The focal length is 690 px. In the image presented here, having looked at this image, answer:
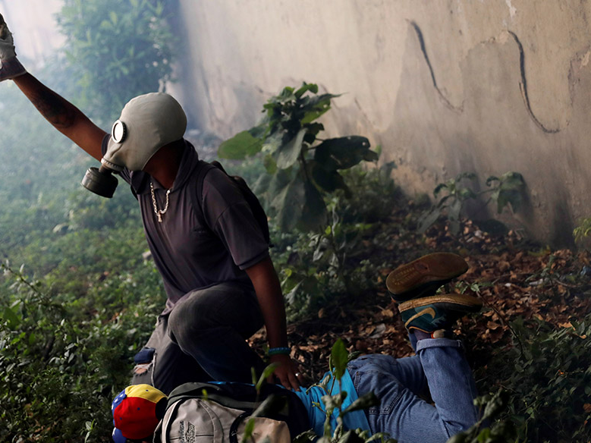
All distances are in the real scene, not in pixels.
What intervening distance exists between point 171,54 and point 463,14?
259 inches

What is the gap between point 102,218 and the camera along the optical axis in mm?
7000

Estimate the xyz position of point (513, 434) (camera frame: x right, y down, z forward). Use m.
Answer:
(0.44, 0.43, 1.38)

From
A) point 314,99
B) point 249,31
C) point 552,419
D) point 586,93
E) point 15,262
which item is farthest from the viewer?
point 249,31

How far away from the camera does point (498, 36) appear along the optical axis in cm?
396

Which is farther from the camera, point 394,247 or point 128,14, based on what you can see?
point 128,14

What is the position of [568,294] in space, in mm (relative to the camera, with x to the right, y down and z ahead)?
(1355, 364, 3428)

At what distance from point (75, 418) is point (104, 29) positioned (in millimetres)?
8028

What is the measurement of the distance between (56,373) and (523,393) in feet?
7.13

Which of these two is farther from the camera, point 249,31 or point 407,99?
point 249,31

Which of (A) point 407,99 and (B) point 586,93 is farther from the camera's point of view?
(A) point 407,99

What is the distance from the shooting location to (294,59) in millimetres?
6768

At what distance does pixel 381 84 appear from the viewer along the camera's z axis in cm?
532

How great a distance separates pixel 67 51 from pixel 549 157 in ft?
27.7

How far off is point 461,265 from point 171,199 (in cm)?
129

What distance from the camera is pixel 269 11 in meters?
7.10

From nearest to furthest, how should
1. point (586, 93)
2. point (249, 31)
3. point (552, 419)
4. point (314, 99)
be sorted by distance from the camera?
point (552, 419) → point (586, 93) → point (314, 99) → point (249, 31)

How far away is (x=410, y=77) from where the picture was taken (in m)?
4.92

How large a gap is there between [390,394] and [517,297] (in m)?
1.14

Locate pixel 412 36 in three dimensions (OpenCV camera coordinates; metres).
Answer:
(0.80, -1.27, 4.78)

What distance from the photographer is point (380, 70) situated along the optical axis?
5277mm

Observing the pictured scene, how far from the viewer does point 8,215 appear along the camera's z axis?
7.98 meters

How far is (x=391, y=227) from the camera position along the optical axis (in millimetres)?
4854
